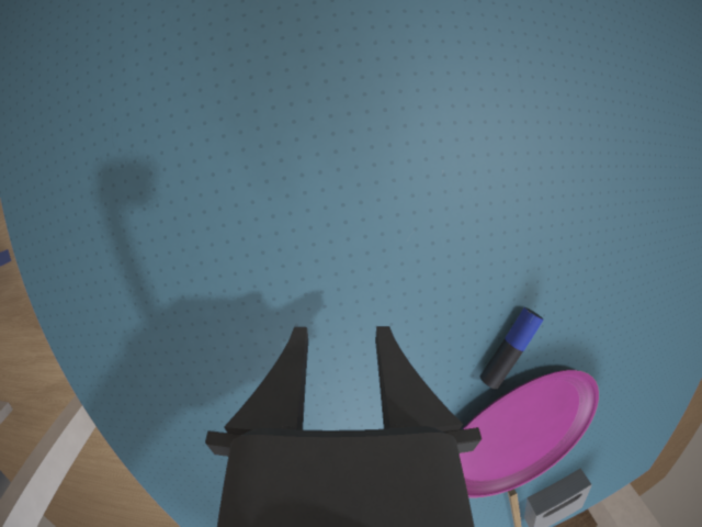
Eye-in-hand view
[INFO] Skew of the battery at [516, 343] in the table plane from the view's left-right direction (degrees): 66 deg
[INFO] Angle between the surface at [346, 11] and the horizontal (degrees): 0 deg
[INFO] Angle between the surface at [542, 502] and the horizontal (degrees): 90 deg
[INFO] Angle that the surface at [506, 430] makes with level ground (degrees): 0 deg
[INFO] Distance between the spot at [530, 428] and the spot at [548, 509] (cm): 19.4cm
